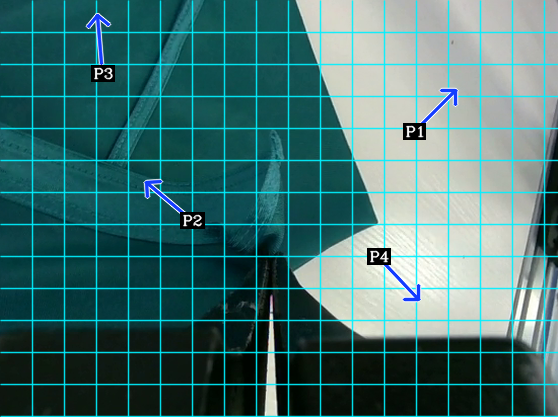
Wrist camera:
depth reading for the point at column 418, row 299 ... 296 millimeters
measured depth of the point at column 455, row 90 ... 358 millimeters
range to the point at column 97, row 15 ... 181 millimeters
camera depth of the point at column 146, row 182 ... 184 millimeters
